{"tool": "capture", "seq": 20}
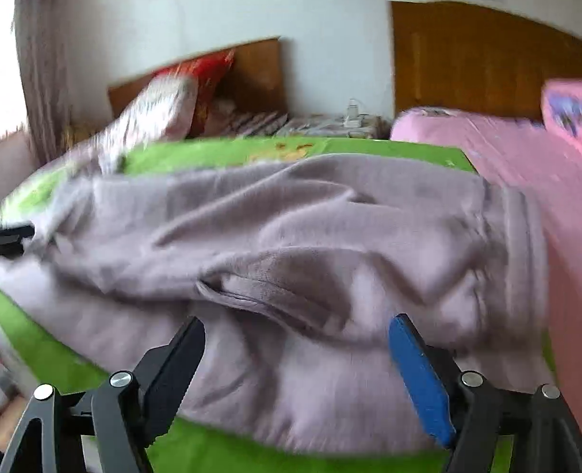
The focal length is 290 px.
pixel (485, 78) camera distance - 103.0 centimeters
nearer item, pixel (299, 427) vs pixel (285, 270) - pixel (299, 427)
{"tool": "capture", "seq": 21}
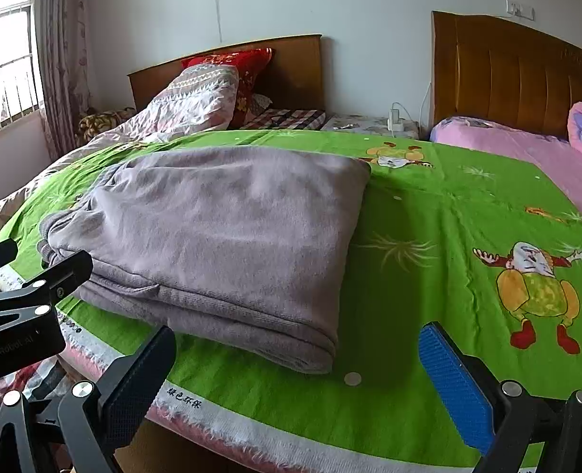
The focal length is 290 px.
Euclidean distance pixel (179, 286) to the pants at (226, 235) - 5.3 centimeters
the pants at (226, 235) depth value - 20.0 centimeters
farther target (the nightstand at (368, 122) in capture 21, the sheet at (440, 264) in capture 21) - the nightstand
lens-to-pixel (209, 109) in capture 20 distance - 145.8 centimeters
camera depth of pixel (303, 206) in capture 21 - 22.8 centimeters
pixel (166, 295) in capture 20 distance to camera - 21.4 centimeters
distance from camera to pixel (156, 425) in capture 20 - 6.2 centimeters
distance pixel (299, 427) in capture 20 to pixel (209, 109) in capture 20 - 160.0 centimeters
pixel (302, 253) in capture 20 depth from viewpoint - 19.4 centimeters
